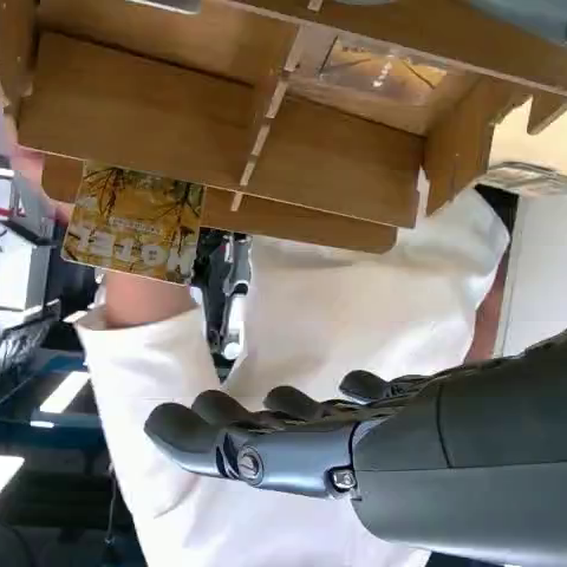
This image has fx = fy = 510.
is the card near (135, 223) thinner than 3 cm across no
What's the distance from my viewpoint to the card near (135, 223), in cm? 22.2 cm
